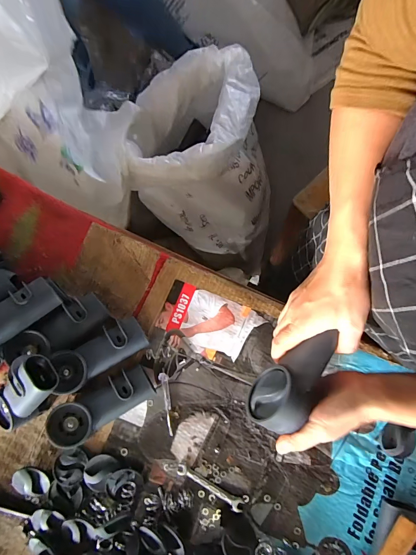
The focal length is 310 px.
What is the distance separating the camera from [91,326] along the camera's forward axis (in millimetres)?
496

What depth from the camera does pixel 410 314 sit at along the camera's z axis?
0.227 metres

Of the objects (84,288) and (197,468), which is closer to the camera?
(197,468)

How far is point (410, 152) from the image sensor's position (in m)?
0.214

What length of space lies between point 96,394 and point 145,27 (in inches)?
48.58

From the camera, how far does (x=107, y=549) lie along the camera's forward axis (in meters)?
0.407

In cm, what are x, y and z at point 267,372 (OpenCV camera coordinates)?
(6.8, 11.1, 33.5)

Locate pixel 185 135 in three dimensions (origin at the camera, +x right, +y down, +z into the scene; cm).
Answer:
(-6.8, -44.1, 109.4)

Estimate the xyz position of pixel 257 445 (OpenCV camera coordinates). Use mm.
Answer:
(81, 276, 461)

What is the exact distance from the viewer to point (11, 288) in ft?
1.632

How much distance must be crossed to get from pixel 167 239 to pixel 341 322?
0.914m

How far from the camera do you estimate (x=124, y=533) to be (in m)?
0.422

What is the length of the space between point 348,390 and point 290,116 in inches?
55.66

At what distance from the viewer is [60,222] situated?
1.938ft

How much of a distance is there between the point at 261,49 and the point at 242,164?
759 mm

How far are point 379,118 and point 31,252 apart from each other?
0.555 meters

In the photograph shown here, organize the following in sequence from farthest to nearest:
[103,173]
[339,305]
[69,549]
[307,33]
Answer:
[307,33]
[103,173]
[69,549]
[339,305]

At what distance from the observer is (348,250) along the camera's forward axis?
0.298 meters

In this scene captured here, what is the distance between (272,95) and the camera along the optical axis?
1416 mm

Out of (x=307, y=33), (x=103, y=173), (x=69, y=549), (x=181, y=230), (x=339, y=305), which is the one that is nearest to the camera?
(x=339, y=305)

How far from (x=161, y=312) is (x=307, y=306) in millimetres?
285

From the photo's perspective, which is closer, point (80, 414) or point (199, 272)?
point (80, 414)

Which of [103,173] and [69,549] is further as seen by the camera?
[103,173]
